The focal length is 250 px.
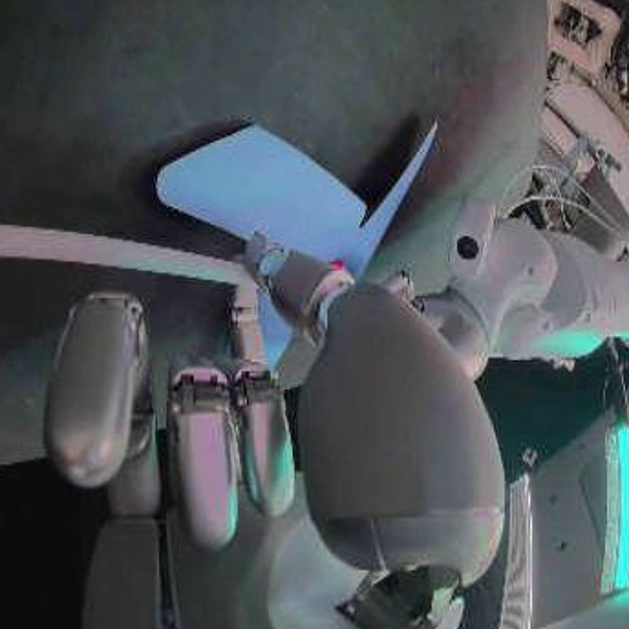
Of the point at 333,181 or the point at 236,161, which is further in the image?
the point at 333,181

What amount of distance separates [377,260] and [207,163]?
0.236 metres

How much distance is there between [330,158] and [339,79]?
0.147ft

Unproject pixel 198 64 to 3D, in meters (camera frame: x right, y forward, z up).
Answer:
(-0.048, 0.079, 0.088)

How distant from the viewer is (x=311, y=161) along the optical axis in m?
0.137

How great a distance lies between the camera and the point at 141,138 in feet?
0.278

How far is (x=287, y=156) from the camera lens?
12.7 centimetres

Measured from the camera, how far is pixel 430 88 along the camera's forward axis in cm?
15.4

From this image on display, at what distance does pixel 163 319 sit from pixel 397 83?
21.9 cm

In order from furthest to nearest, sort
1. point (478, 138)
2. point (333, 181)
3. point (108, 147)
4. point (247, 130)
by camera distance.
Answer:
point (478, 138), point (333, 181), point (247, 130), point (108, 147)

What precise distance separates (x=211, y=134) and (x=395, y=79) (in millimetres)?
124

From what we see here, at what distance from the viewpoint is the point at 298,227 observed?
156mm

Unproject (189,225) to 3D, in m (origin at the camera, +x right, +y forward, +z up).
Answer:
(-0.074, 0.132, 0.043)

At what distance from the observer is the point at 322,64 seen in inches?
4.29

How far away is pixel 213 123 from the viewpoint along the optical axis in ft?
0.333

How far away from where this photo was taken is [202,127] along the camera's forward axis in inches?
3.92

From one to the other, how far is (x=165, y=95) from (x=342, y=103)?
0.329 feet

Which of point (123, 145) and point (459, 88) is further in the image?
point (459, 88)

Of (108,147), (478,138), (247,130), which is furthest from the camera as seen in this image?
(478,138)

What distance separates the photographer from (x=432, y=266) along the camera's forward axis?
1.441 feet

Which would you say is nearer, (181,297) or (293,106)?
(293,106)

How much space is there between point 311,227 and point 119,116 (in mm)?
123

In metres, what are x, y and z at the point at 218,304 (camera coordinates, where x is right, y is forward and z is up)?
(-0.080, 0.196, 0.007)
